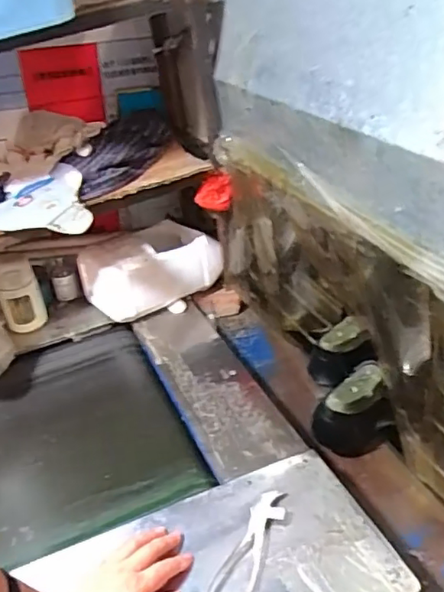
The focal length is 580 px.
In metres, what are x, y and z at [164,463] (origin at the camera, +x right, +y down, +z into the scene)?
(-0.083, 0.240, 0.841)

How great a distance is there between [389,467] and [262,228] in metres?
0.520

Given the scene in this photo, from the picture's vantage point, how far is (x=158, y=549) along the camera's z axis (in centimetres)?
68.0

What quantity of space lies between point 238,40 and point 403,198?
0.446 m

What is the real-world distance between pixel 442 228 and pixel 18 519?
2.171 feet

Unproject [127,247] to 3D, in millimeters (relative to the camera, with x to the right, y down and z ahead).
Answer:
(-187, -96, 1128)

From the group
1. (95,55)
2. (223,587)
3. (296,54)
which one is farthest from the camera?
(95,55)

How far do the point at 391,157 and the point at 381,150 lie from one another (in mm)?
15

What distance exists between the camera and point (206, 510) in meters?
0.737

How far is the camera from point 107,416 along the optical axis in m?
0.931

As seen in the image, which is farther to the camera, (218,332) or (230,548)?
(218,332)

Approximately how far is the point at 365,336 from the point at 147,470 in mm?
427

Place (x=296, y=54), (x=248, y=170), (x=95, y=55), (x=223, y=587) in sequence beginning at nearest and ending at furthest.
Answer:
1. (x=223, y=587)
2. (x=296, y=54)
3. (x=248, y=170)
4. (x=95, y=55)

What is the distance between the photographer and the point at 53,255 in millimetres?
1206

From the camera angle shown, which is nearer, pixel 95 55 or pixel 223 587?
pixel 223 587

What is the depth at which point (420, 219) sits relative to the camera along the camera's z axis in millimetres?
639

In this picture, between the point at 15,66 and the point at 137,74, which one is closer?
the point at 15,66

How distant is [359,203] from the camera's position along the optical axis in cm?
72.8

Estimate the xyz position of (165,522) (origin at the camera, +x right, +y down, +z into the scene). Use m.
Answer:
(-0.071, 0.280, 0.726)

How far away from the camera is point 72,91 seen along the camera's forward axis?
1.094 m

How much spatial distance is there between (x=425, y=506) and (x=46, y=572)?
0.503 metres

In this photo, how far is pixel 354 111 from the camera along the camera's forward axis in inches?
26.23

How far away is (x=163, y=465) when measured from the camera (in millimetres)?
839
